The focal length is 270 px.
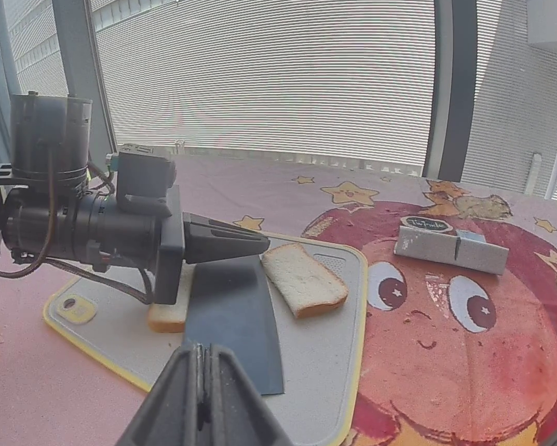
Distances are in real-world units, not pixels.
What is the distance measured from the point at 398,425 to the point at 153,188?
21.7 centimetres

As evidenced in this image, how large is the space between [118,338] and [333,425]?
0.15m

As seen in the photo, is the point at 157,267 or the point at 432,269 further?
the point at 432,269

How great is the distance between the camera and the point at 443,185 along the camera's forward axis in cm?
44.4

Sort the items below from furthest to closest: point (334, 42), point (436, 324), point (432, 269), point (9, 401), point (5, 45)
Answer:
point (5, 45)
point (334, 42)
point (432, 269)
point (436, 324)
point (9, 401)

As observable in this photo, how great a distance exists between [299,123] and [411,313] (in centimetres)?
76.3

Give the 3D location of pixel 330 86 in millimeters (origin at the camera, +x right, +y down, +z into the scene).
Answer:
(174, -409, 781)

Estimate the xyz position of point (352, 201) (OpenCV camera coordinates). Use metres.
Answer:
(0.104, -0.028, 0.382)

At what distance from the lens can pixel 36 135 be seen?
0.393ft

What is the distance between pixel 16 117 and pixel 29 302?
17.9 centimetres

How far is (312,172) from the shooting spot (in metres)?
0.48

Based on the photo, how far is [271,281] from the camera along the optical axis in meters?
0.23

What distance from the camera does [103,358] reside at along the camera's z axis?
0.15 meters

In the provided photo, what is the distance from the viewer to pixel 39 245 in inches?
5.56

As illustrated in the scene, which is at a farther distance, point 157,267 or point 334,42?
point 334,42

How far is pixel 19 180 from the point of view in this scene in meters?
0.12

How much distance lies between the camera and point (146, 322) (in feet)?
0.60

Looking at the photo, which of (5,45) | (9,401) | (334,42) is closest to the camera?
(9,401)

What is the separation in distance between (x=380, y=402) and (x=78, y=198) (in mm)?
239

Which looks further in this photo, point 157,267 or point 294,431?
point 157,267

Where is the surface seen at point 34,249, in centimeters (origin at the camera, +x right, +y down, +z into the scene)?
(-17.1, 2.2, 14.2)

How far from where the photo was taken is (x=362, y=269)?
0.829 feet

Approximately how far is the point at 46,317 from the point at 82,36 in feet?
4.65
